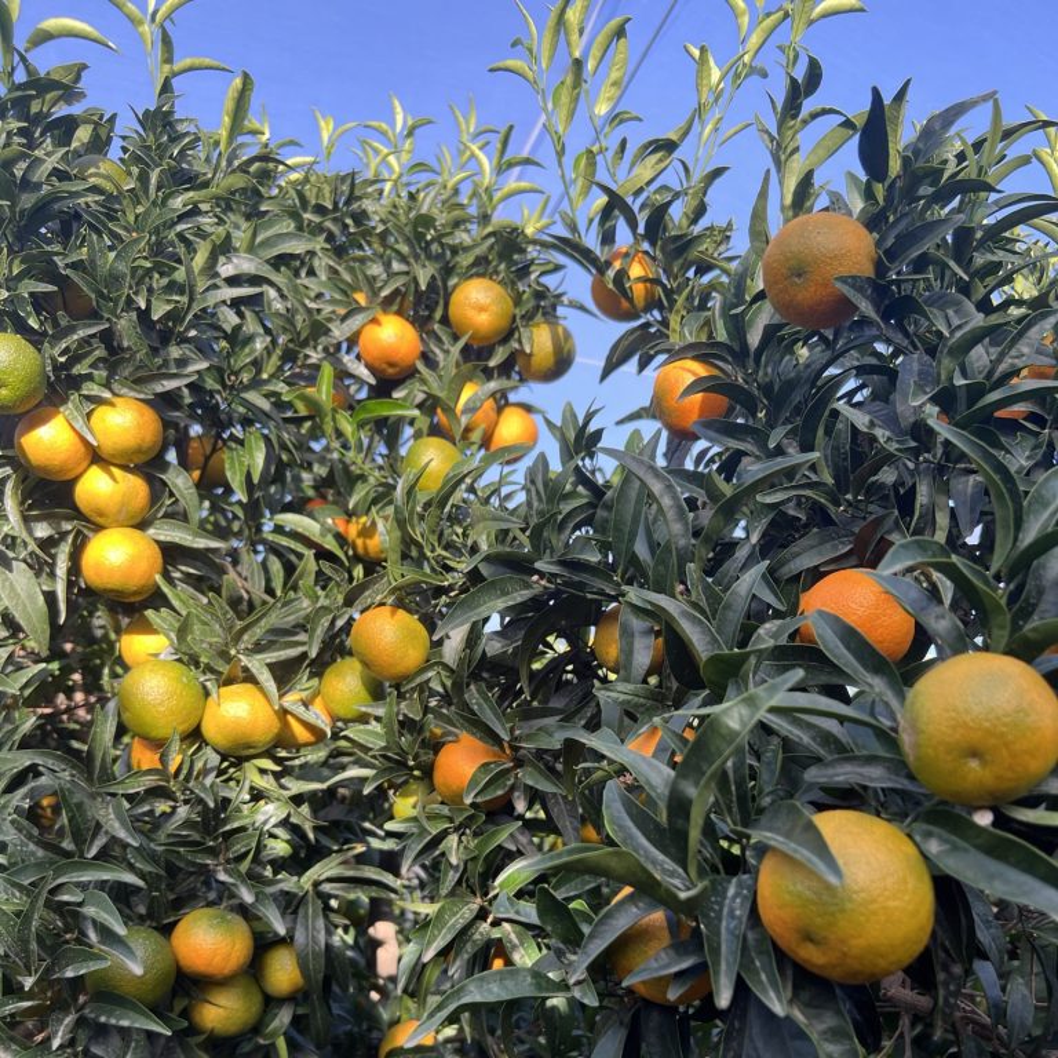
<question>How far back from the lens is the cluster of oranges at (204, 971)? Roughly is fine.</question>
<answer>96 cm</answer>
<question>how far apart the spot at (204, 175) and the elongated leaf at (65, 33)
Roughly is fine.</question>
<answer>15 cm</answer>
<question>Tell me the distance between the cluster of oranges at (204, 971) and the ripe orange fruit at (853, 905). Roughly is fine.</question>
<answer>51 cm</answer>
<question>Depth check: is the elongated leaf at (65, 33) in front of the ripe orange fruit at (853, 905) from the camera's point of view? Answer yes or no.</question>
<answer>No</answer>
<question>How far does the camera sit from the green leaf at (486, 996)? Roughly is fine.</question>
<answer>70 cm</answer>
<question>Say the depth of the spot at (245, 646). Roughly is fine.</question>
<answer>106 cm</answer>
